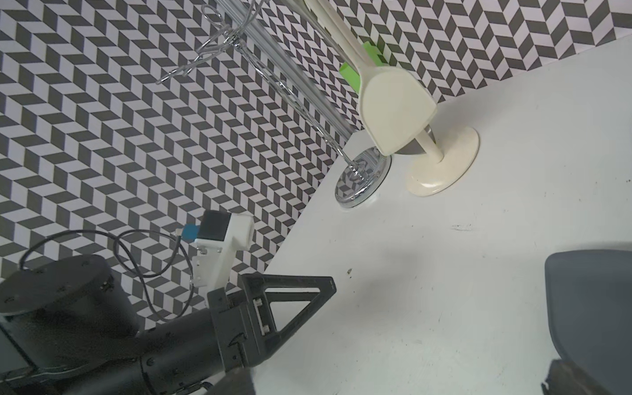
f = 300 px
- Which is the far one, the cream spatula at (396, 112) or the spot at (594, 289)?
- The cream spatula at (396, 112)
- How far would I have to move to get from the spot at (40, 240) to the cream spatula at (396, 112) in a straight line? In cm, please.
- 63.5 cm
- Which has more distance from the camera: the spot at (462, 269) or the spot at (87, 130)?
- The spot at (87, 130)
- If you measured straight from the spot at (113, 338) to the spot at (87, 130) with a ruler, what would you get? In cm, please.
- 49.6 cm
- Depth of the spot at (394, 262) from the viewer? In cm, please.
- 38.2 cm
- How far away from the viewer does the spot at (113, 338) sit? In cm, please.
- 26.5 cm
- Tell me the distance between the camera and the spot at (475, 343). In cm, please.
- 24.6 cm
